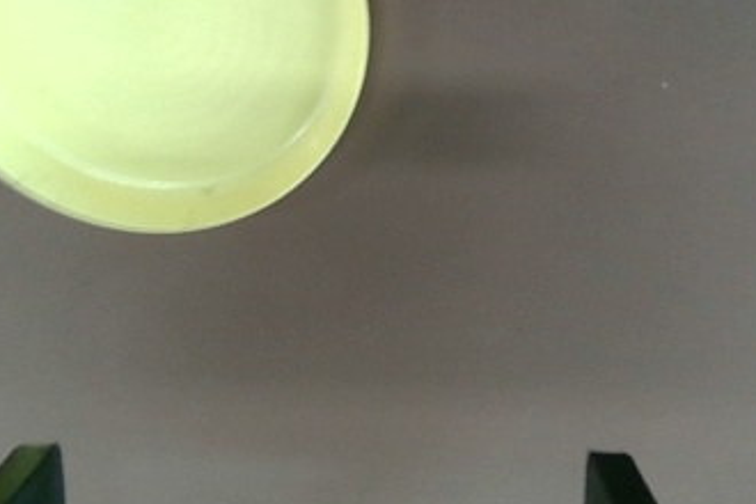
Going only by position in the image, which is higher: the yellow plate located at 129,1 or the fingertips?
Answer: the yellow plate located at 129,1
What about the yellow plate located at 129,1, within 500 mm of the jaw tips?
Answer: yes
